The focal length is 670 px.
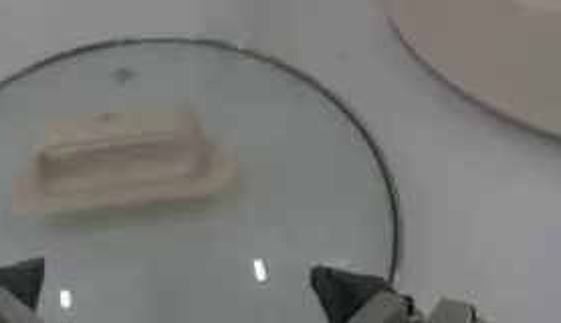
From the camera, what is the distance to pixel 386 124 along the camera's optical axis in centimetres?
40.8

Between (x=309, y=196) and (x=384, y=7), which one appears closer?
(x=309, y=196)

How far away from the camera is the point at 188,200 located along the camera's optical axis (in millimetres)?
360

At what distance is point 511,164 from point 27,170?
0.846ft

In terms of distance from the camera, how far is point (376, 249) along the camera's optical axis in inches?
13.69

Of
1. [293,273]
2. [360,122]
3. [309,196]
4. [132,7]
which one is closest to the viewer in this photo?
[293,273]

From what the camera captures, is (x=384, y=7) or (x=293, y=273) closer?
(x=293, y=273)

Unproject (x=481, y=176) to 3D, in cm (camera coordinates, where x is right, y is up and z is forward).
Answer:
(10.4, -0.7, 38.4)

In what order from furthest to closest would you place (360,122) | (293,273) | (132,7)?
(132,7)
(360,122)
(293,273)

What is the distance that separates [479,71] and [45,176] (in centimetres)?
24.4

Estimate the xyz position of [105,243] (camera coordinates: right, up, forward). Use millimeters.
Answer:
(-92, -43, 342)

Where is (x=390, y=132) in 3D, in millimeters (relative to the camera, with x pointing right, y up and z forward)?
(61, 18, 404)

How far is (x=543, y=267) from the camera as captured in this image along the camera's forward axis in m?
0.35

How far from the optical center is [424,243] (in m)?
0.36

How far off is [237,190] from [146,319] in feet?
0.29

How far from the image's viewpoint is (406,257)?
1.151 feet

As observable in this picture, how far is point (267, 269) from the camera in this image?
340 mm

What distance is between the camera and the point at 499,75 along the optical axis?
387 millimetres

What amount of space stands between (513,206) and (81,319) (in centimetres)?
22.6

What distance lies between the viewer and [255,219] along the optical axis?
0.36m

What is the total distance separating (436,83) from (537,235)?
113 mm

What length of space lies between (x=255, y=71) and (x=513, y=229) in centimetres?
17.2
